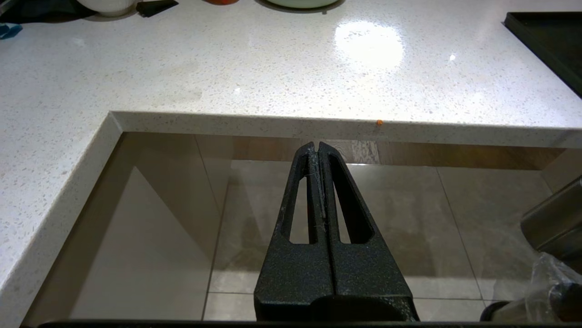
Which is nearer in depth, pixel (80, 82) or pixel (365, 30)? pixel (80, 82)
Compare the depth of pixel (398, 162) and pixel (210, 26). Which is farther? pixel (398, 162)
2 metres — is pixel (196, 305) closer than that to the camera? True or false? true
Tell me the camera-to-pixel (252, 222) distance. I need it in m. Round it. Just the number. 1.24
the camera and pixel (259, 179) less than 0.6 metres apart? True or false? false
